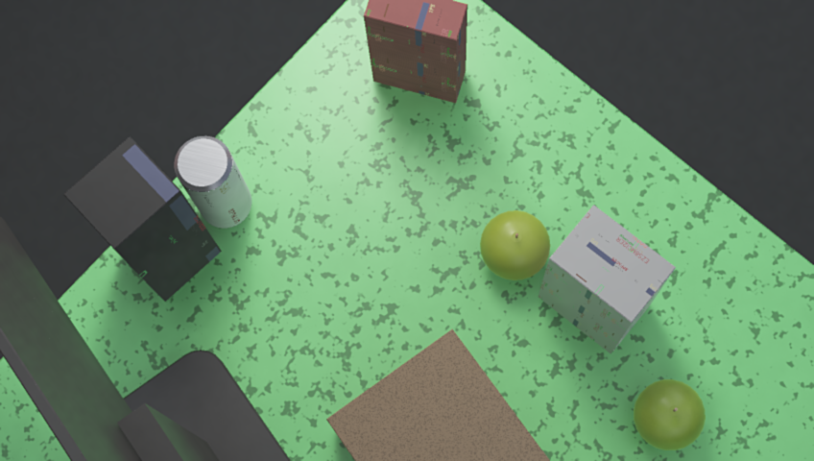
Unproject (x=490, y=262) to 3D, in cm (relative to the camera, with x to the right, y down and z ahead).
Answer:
(8.0, 3.0, 128.9)

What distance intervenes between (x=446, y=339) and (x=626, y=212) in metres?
0.247

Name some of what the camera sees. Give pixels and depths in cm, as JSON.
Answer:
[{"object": "box", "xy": [144, 218], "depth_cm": 113.7}]

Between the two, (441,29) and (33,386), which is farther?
(441,29)

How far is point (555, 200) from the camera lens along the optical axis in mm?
1349

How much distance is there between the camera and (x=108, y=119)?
2.371 meters

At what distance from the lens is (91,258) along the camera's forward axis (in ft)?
7.569

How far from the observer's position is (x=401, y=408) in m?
1.206

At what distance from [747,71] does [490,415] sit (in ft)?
4.392

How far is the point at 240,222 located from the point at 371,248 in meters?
0.133

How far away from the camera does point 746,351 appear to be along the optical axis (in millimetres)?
1304

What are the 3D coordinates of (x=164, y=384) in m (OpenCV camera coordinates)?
(-0.232, 0.148, 1.303)

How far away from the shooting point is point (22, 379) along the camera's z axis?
83.0cm

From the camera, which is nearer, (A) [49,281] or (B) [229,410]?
(B) [229,410]

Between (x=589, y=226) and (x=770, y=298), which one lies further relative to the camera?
(x=770, y=298)

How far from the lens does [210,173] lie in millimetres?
1226

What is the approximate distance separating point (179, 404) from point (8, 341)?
47.2 centimetres

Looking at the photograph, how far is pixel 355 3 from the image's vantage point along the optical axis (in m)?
1.410
